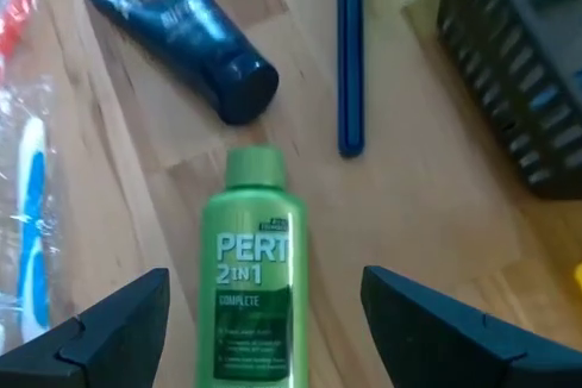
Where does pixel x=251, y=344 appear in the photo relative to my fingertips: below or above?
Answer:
Below.
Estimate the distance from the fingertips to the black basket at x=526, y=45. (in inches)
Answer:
About 3.9 inches.
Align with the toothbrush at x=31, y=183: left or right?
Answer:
Left.
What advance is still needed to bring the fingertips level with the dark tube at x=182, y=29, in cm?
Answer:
About 6.9 centimetres.
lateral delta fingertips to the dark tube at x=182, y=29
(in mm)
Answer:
Left by 31 millimetres.
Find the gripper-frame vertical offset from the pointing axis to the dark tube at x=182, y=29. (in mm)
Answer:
Up by 71 millimetres.
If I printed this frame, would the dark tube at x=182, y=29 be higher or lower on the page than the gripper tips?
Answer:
Higher.
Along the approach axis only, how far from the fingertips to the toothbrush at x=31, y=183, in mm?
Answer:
About 56 millimetres.
